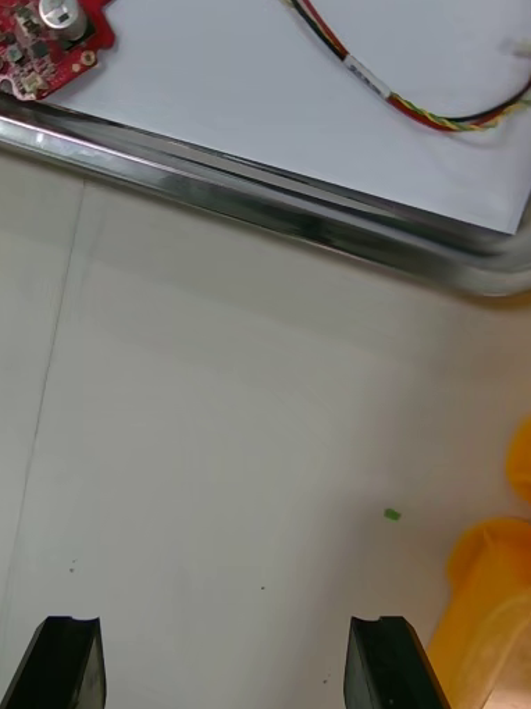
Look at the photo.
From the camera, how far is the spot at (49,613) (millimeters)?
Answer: Approximately 313 mm.
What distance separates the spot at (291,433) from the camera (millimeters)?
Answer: Approximately 272 mm.
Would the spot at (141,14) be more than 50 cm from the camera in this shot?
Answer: No.
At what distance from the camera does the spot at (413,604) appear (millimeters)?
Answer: Approximately 289 mm.
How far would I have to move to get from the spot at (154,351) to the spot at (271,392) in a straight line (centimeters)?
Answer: Approximately 6.1 cm.
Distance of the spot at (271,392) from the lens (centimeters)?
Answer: Approximately 26.8 cm.
